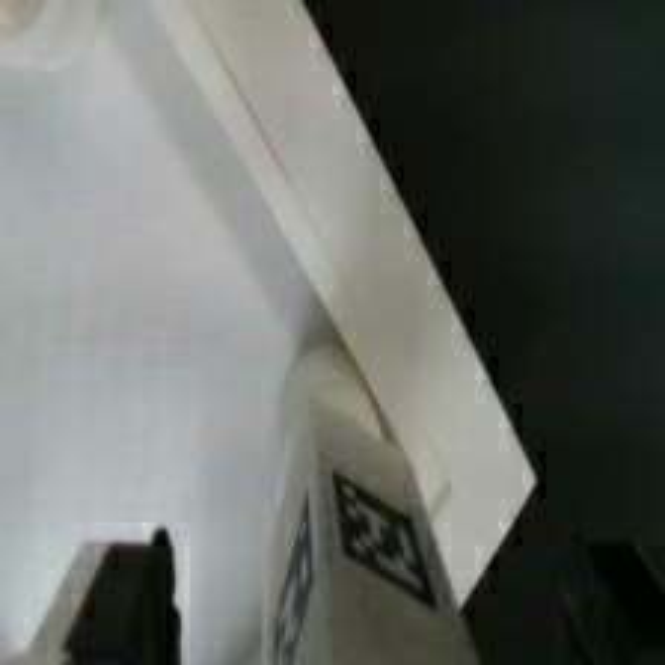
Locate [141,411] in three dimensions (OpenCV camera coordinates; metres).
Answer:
(-0.066, 0.016, 0.158)

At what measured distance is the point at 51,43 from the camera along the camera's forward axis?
0.124 metres

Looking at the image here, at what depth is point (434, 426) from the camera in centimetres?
14.4

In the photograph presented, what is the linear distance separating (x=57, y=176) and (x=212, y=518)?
0.260ft

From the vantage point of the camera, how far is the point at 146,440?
15.9 cm

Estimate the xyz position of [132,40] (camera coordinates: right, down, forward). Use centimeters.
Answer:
(-6.1, -4.8, 14.0)

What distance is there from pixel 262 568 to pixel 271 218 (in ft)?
0.239

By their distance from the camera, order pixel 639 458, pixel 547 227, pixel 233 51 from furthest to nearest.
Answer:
pixel 639 458 → pixel 547 227 → pixel 233 51

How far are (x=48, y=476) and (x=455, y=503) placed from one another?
0.134 m

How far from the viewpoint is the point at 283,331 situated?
16.0cm

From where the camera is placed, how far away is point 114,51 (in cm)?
14.0

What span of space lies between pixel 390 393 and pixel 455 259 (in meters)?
0.043

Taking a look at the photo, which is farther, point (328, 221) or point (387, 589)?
point (328, 221)

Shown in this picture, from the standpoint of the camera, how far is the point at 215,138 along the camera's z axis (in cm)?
14.7

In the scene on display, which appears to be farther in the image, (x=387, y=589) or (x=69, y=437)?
(x=69, y=437)

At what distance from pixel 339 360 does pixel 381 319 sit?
0.026 meters

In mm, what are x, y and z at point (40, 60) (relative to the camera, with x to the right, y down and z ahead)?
(-80, -40, 126)

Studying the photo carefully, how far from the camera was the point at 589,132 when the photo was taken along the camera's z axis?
0.539 ft

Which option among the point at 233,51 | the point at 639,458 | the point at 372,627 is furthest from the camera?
the point at 639,458

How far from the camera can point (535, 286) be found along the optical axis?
0.560 feet

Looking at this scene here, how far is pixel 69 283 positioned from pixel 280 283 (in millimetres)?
66

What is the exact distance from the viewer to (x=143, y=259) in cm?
15.0

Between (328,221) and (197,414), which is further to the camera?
(197,414)
